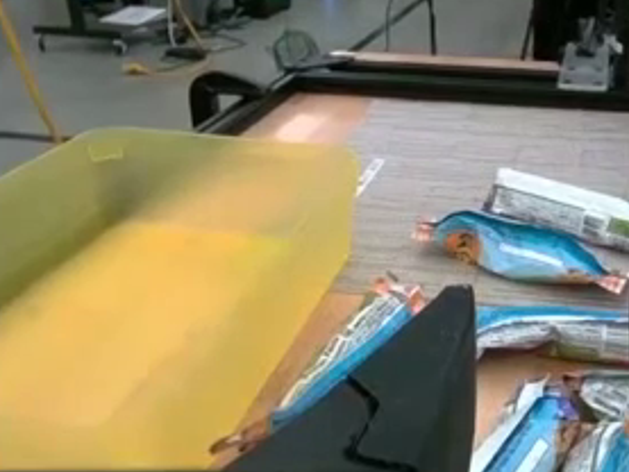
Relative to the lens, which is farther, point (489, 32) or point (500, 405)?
point (489, 32)

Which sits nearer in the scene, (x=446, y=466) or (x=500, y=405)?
(x=446, y=466)

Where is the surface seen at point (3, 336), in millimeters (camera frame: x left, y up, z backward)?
(158, -52, -435)

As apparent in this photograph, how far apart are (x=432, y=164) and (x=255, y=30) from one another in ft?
13.283

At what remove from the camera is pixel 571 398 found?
31.0cm

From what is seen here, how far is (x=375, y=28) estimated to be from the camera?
14.008 feet

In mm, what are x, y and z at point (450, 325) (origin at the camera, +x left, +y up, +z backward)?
(-17, -11, -89)

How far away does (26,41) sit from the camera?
4.499 metres

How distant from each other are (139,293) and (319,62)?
17.64 inches

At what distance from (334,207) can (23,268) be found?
186 millimetres

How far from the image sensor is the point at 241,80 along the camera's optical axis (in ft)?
2.405

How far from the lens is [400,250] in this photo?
48.1 cm

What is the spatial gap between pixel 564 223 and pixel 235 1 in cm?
468.4

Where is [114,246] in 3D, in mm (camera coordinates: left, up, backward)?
(125, -5, -518)

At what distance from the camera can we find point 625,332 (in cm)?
34.4

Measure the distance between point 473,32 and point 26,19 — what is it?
115.16 inches

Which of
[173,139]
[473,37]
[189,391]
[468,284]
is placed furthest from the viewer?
[473,37]

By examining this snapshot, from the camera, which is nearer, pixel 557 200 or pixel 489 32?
pixel 557 200

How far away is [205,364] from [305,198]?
18.7cm

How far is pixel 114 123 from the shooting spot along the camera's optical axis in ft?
10.578

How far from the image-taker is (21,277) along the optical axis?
1.555 feet

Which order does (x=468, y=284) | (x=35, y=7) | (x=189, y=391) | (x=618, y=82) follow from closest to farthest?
(x=189, y=391) < (x=468, y=284) < (x=618, y=82) < (x=35, y=7)

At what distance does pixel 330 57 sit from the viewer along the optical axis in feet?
2.789
